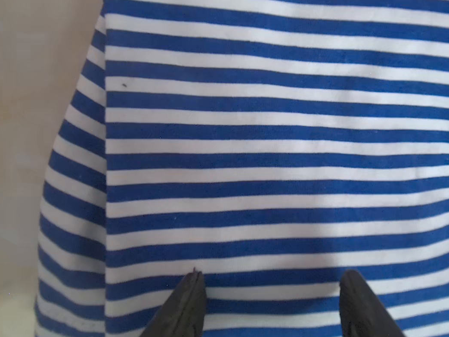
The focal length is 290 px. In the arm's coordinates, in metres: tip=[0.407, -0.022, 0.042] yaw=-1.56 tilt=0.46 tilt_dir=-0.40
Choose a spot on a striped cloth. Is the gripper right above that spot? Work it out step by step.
Striped cloth: at (329, 110)
Where the gripper would land: (262, 280)
Offset right in the picture ~ 0.025 m
Offset up in the picture ~ 0.057 m
Picture right, in the arm's axes = (cos(yaw), sin(yaw)) = (cos(-1.56), sin(-1.56)) = (0.011, -1.000)
Picture up, in the arm's axes = (-sin(yaw), cos(yaw)) = (1.000, 0.011)
Move = offset right * picture right + offset up * picture up = 0.025 * (0.011, -1.000) + 0.057 * (1.000, 0.011) = (0.057, -0.024) m
New position = tip + move = (0.407, -0.022) + (0.057, -0.024) = (0.464, -0.046) m
Distance to move = sqrt(0.057**2 + (-0.024)**2) = 0.062 m
Lined up (within 0.02 m)? 0.062 >= 0.02, so no
